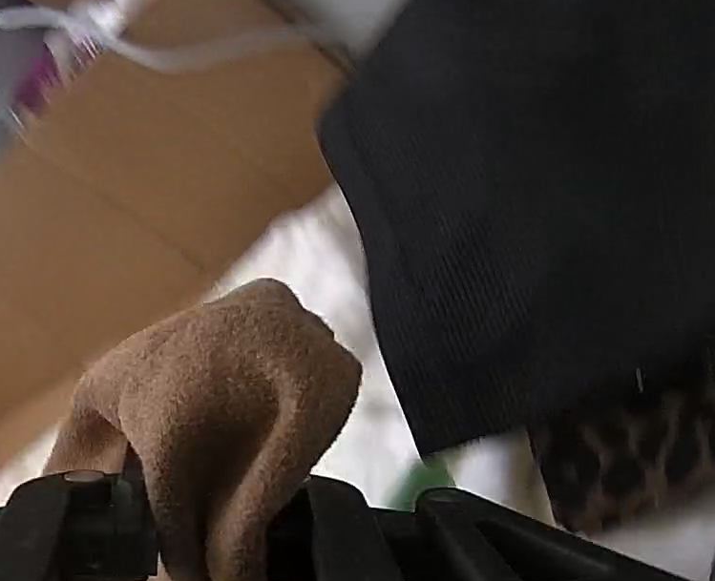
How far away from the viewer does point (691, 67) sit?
roughly 233 mm
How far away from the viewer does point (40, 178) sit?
roughly 558 mm
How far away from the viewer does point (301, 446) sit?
roughly 89 mm
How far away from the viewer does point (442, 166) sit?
roughly 297 mm
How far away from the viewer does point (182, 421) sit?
roughly 92 mm
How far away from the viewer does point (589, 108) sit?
roughly 257 mm
